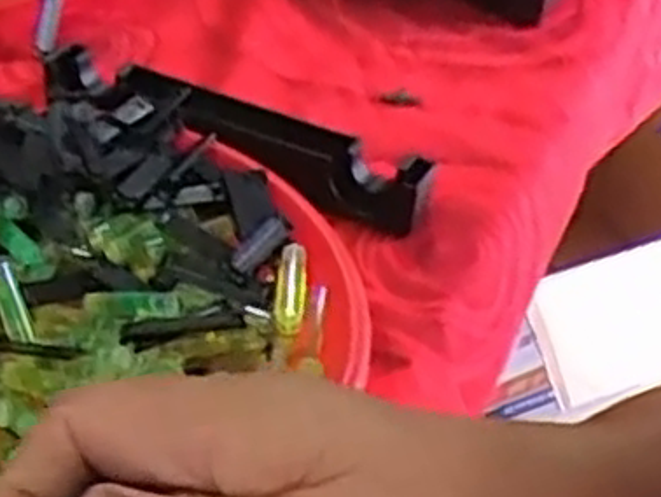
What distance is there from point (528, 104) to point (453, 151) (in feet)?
0.207

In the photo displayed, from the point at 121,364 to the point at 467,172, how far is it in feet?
0.733

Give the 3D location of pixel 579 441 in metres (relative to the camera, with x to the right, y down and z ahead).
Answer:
(0.054, 0.042, 0.261)

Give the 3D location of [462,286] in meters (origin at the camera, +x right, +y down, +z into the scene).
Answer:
(0.056, 0.016, 0.510)

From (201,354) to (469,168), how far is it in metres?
0.200

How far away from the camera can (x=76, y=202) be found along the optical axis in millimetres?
463

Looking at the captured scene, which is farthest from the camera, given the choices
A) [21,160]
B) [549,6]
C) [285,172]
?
[549,6]

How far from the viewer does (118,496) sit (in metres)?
0.232

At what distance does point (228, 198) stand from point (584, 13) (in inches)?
12.90

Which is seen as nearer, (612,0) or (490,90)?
(490,90)

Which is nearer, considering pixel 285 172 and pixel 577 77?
pixel 285 172

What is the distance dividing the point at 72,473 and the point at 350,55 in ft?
1.424

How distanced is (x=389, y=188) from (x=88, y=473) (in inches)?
11.49

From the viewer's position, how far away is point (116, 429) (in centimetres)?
24.8

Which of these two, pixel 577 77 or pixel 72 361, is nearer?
pixel 72 361

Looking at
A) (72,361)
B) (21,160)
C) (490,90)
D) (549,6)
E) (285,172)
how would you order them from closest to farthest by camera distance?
(72,361)
(21,160)
(285,172)
(490,90)
(549,6)

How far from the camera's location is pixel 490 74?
2.118ft

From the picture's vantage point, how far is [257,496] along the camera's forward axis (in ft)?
0.794

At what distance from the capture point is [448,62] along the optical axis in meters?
0.656

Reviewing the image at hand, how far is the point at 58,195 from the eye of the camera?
1.510 ft

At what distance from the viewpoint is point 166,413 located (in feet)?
0.819

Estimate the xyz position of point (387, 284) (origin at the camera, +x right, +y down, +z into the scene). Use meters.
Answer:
(0.024, 0.015, 0.511)

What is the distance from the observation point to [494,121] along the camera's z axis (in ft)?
2.011
